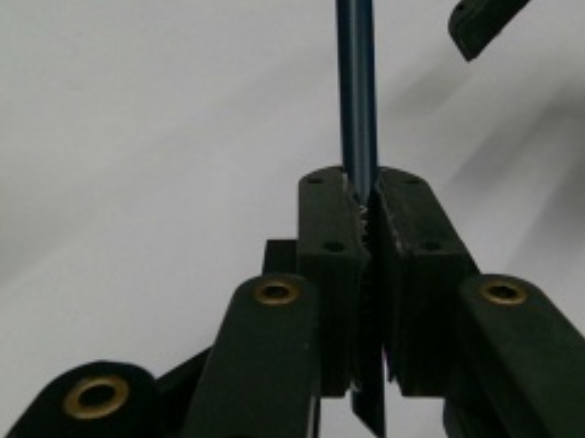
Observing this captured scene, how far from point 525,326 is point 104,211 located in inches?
6.87

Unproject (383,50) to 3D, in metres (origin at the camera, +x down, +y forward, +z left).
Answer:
(-0.099, 0.307, -0.053)

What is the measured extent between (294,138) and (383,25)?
0.425 ft

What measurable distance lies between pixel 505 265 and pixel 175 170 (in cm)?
13.8

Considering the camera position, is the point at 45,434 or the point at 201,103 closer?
the point at 45,434

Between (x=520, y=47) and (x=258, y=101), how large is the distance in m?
0.175

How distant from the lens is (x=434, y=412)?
6.19 inches

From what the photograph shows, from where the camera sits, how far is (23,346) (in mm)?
167

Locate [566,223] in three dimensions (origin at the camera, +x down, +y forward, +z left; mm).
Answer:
(2, 216, -115)

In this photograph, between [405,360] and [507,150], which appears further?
[507,150]

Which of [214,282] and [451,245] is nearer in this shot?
[451,245]

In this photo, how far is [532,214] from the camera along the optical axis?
8.61 inches

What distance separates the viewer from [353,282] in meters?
0.081

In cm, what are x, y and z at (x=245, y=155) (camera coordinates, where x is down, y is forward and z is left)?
(-2.8, 23.5, 2.0)

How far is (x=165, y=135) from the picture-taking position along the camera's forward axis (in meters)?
0.241

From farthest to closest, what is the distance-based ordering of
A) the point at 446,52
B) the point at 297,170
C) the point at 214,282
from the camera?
the point at 446,52, the point at 297,170, the point at 214,282

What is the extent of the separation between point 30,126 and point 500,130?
0.220m

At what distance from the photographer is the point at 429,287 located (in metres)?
0.079

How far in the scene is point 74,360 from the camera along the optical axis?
16.4 centimetres

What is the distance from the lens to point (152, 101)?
25.9 cm

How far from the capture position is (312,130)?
0.819ft

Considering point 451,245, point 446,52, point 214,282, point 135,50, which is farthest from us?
point 446,52

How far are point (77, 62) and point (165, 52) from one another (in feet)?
0.146
